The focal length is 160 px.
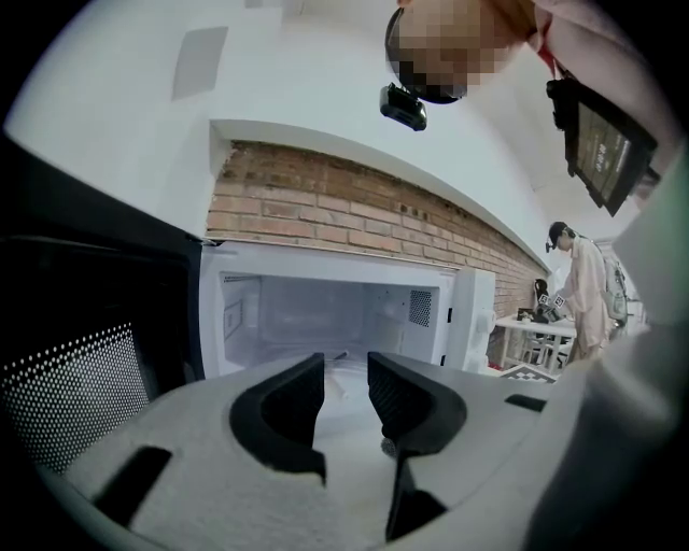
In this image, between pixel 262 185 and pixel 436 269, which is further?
pixel 262 185

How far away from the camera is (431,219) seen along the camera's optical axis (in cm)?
71.4

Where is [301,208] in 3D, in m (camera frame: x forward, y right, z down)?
(0.516, -0.144, -0.230)

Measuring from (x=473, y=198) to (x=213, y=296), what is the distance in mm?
1000

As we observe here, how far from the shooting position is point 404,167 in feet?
1.721

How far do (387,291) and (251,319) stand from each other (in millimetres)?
322

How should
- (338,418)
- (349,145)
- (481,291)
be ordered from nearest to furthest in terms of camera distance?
(338,418) < (481,291) < (349,145)

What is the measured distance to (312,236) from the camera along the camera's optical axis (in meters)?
0.527

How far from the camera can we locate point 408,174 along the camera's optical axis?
22.31 inches

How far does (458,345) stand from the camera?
0.216 m

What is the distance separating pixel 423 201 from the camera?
27.57 inches

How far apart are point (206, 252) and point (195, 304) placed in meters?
0.049

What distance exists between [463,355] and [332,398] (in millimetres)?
214

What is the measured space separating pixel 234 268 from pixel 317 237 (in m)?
0.413

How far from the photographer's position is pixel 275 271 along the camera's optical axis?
15.2 centimetres

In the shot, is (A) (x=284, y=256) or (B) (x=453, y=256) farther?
(B) (x=453, y=256)

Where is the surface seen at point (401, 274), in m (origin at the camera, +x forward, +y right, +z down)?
(0.199, 0.071, -0.001)

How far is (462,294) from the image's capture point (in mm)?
220

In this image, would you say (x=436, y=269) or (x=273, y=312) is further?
(x=273, y=312)

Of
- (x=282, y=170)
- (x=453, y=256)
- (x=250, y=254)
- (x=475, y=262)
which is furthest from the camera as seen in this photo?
(x=475, y=262)

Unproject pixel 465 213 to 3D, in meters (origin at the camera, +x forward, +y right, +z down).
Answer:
(0.826, 0.738, -0.384)

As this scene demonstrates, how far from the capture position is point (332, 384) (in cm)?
24.4

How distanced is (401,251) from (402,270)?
0.485 m
